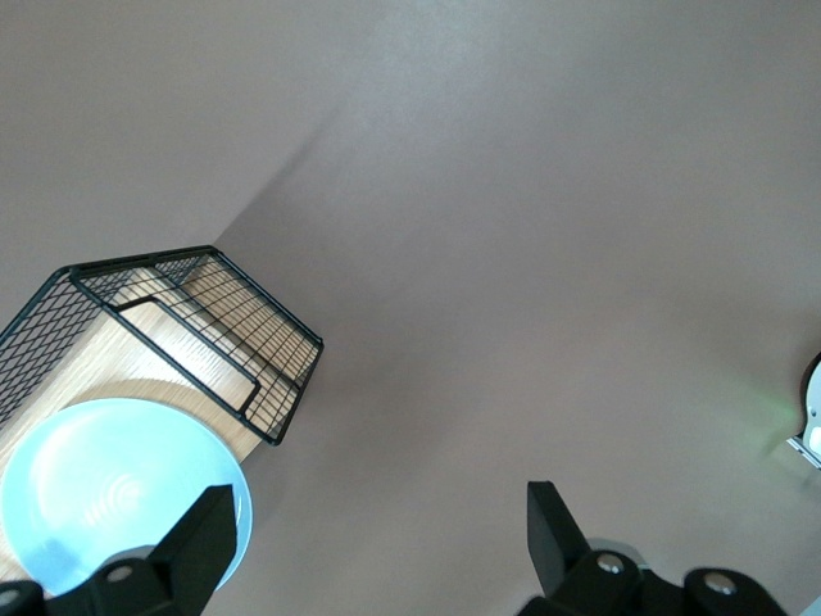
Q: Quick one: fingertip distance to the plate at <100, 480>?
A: 332 millimetres.
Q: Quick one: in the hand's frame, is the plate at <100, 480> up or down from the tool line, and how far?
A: Down: 100 millimetres.
